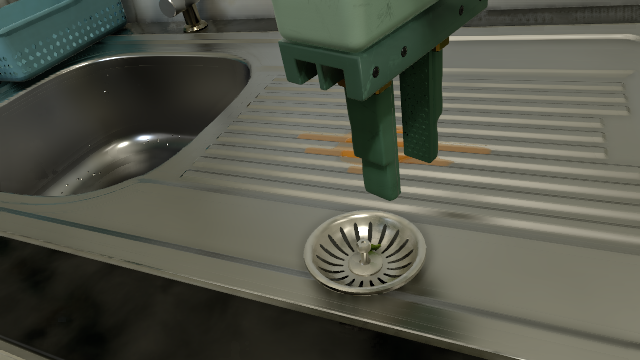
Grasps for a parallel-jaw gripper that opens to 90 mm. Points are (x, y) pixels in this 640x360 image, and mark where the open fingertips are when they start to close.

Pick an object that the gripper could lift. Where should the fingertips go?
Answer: [[301, 270], [431, 254]]

